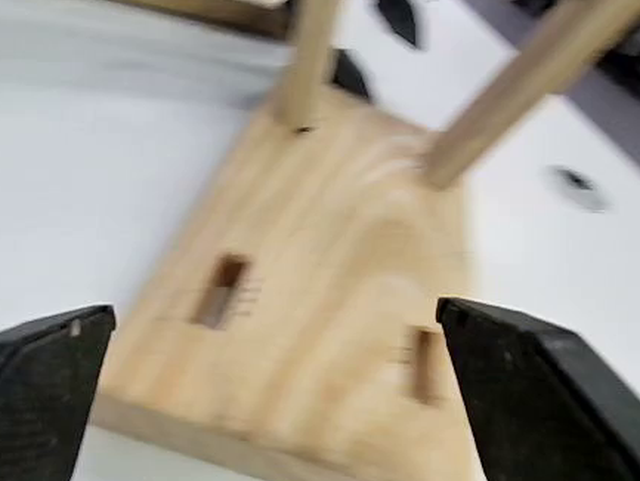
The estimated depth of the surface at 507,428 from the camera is 7.6 centimetres.
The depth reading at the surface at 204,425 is 12.7 centimetres.
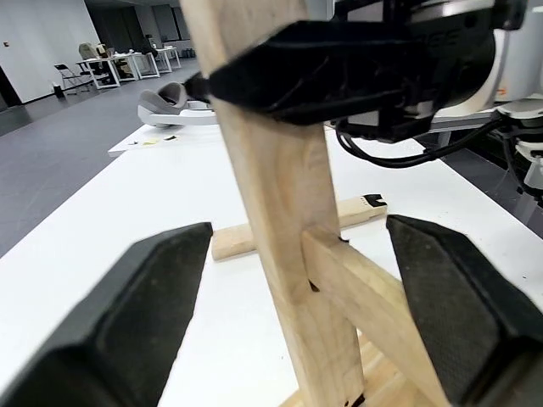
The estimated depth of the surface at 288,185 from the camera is 10.3 centimetres.
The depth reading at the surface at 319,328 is 13.2 centimetres.
